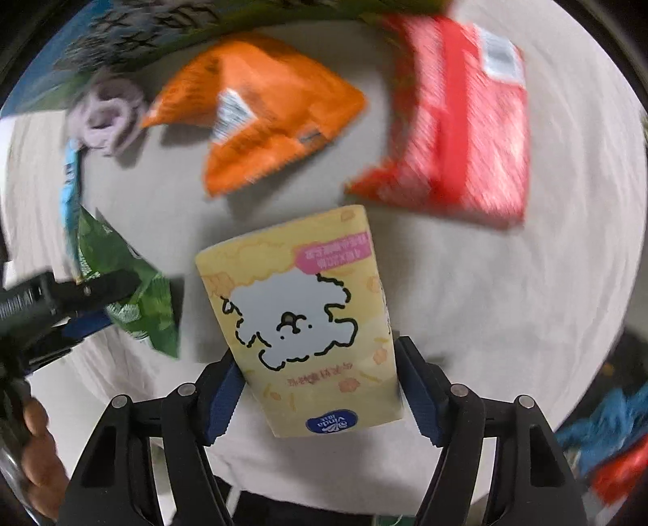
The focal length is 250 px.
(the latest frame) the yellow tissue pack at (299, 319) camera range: 8.0 cm
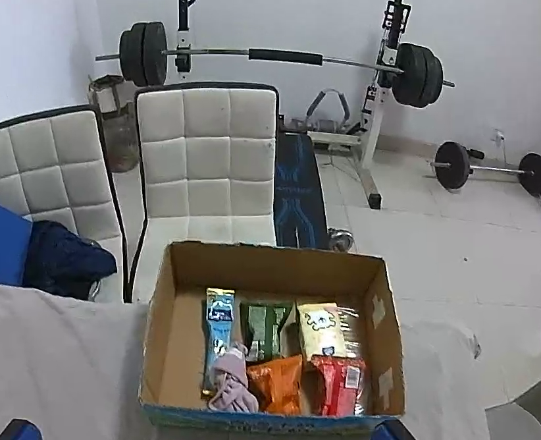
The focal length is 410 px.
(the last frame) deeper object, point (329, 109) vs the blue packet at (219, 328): Point (329, 109)
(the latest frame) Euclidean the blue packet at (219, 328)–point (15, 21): 122.6 cm
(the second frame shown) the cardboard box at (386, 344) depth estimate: 54.5 cm
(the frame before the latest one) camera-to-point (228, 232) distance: 12.1 cm
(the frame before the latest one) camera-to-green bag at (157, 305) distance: 12.4 cm
